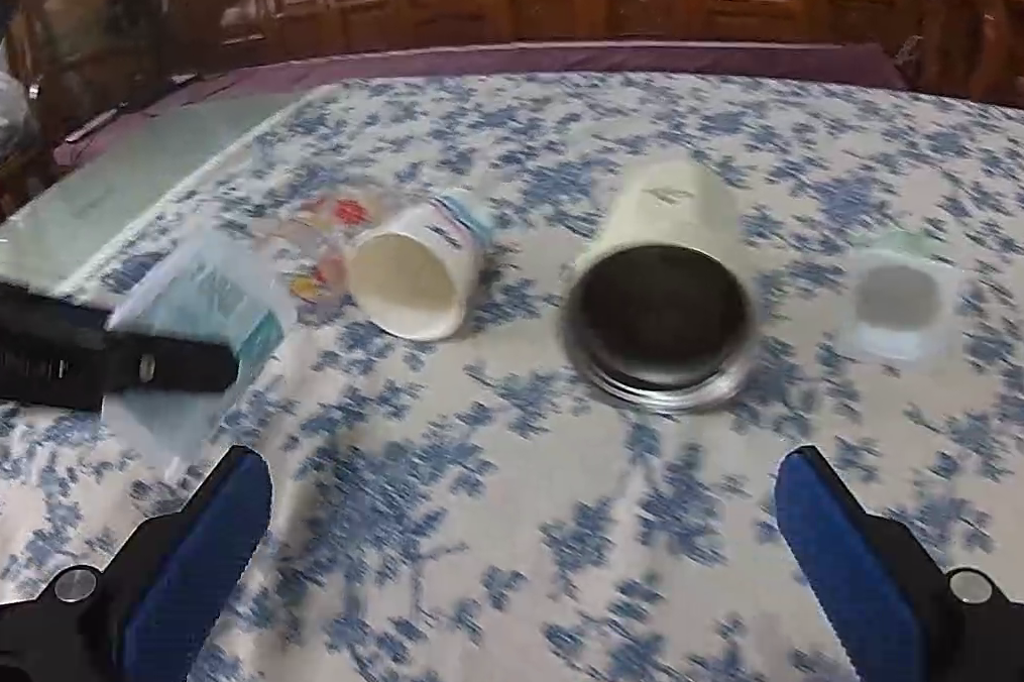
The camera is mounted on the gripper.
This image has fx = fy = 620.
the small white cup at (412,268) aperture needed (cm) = 7
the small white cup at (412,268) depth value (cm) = 34
